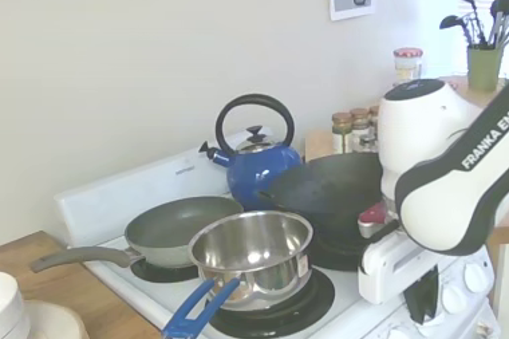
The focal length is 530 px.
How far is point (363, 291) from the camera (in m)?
0.651
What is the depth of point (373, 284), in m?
0.631
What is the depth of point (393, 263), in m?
0.632
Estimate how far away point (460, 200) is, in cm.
46.3
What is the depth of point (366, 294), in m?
0.648
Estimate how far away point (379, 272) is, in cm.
62.1
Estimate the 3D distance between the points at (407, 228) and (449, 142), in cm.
10.0
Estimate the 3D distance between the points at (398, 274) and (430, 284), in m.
0.095
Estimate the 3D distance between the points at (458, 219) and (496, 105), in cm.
10.8
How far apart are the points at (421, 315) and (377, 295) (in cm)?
13.2
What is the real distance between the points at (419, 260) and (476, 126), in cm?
27.5
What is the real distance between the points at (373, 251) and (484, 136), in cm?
23.6
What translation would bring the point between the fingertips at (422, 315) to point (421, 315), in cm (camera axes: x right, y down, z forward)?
-0.7, -0.6, -2.1
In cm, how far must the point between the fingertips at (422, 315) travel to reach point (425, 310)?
2.6
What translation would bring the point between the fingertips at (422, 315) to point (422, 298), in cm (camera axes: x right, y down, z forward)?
-0.8, -3.4, -3.6
